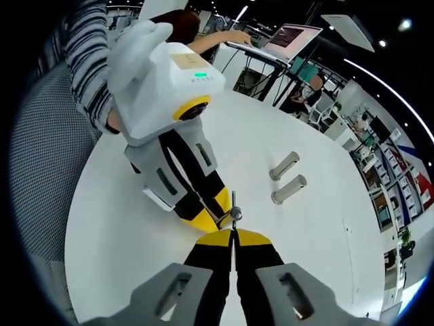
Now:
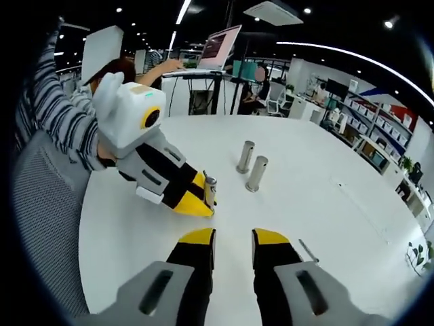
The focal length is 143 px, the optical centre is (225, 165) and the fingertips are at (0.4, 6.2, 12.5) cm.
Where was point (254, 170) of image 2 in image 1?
[289, 186]
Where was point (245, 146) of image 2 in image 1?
[289, 156]
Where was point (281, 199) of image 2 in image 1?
[297, 222]
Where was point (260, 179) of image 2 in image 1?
[289, 196]
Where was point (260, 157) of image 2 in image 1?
[301, 176]
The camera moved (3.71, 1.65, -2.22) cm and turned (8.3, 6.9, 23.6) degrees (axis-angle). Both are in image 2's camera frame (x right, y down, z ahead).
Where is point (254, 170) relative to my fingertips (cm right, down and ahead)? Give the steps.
In image 1: (289, 186)
Lens distortion: too large to triangulate
Estimated depth ≈ 23.5 cm
Right of the camera = (x - centre x) × depth / focal length = (254 - 225) × 23.5 / 143 = 4.8 cm
Down from the camera = (y - centre y) × depth / focal length = (170 - 165) × 23.5 / 143 = 0.8 cm
Offset = (right, down, depth) - fingertips = (4.8, 0.8, 23.5) - (0.4, 6.2, 12.5) = (4.4, -5.4, 11.0) cm
Between the fingers? no
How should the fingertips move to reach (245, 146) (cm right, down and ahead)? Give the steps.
In image 1: (289, 156)
Lens distortion: too large to triangulate
Estimated depth ≈ 26.5 cm
Right of the camera ≈ 3.6 cm
Down from the camera ≈ -3.7 cm
Offset = (right, down, depth) - fingertips = (3.6, -3.7, 26.5) - (0.4, 6.2, 12.5) = (3.2, -9.9, 14.0) cm
Between the fingers? no
